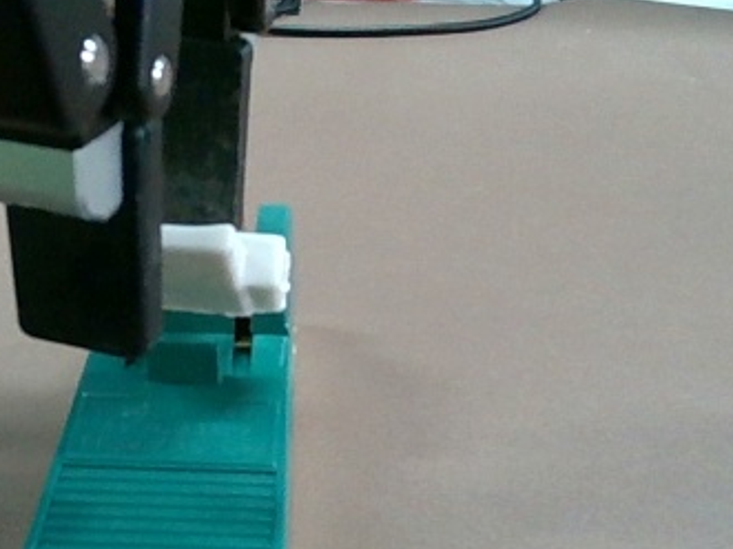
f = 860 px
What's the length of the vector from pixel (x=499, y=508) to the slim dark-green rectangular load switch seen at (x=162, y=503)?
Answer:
Pixel (x=499, y=508) and the slim dark-green rectangular load switch seen at (x=162, y=503) sit about 8.0 centimetres from each other.
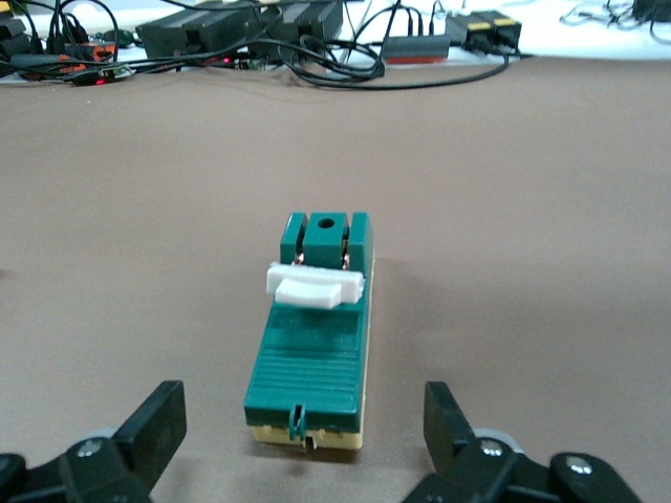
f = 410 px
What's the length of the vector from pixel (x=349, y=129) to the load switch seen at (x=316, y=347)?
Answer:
Pixel (x=349, y=129) and the load switch seen at (x=316, y=347) sit about 28.8 centimetres from each other.
